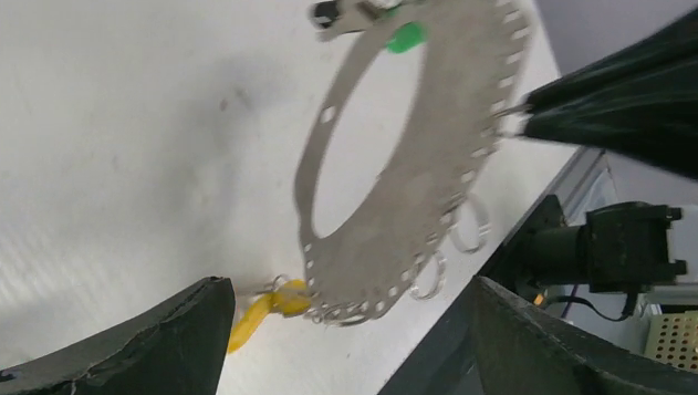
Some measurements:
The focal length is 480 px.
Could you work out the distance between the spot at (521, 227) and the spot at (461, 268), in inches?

About 4.5 in

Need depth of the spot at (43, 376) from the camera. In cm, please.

About 7.1 cm

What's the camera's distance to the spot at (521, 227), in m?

About 0.518 m

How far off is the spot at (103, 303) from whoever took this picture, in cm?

About 24.2 cm

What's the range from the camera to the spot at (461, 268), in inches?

About 17.5 in

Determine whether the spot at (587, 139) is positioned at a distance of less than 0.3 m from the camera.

Yep

